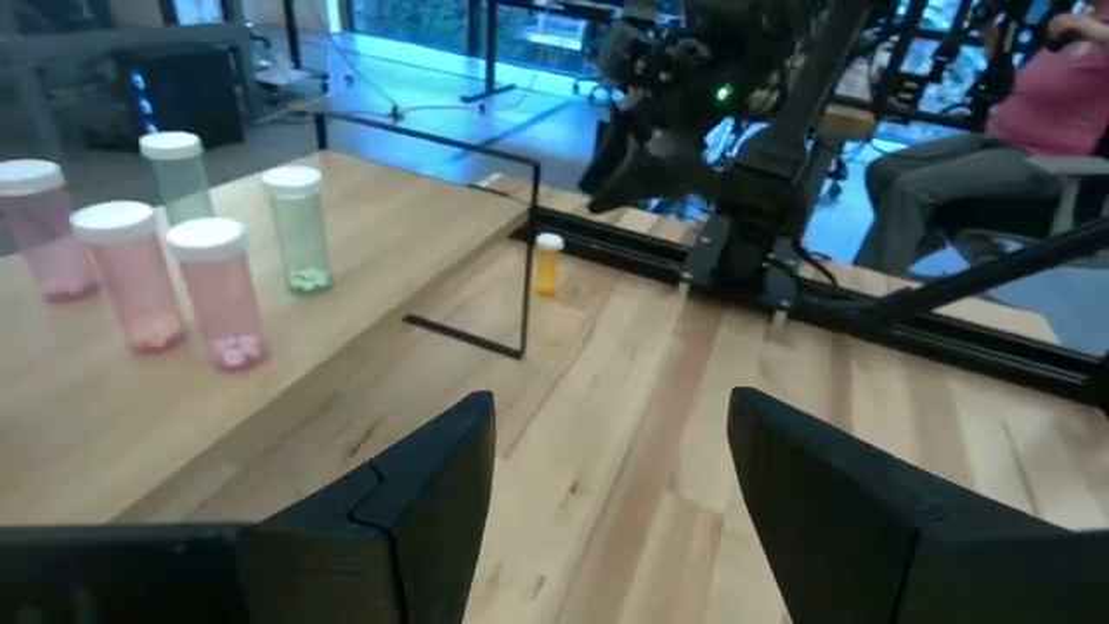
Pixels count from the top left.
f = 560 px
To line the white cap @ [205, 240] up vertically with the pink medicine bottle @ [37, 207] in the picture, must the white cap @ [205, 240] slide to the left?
yes

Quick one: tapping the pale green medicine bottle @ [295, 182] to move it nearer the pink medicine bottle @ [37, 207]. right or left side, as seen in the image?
right

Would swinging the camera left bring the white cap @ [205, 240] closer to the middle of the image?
yes

